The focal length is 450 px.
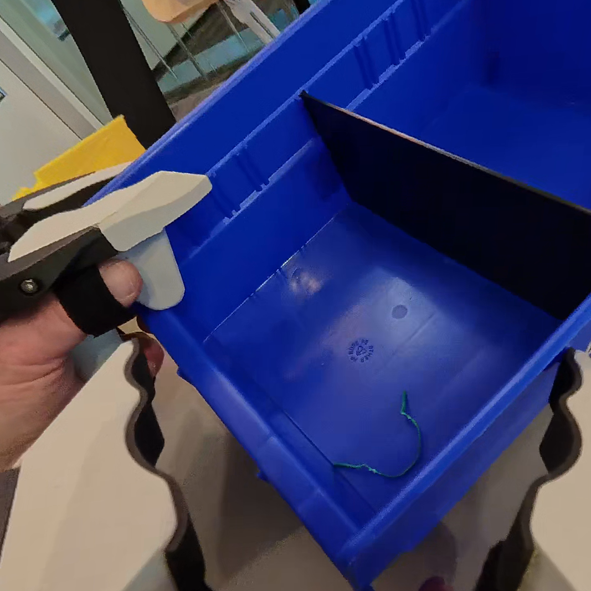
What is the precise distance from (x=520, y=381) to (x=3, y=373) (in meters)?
0.235

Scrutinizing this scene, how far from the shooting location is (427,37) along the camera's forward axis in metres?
0.296

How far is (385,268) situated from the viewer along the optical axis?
27.1 centimetres

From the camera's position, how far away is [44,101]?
17.165 ft

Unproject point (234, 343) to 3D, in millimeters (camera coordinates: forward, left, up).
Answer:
(288, 37, -34)

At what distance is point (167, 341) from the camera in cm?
22.6

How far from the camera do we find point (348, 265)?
285 mm

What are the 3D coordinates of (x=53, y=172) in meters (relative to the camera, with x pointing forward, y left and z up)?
(0.727, 0.334, 0.158)

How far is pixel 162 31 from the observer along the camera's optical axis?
5.732 m

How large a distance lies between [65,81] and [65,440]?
5.897m

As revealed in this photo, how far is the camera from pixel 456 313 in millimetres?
232

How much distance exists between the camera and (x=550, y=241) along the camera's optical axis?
0.173 meters

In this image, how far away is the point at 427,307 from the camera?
0.793 feet

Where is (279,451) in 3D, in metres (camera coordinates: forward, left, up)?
(0.167, 0.005, -0.062)
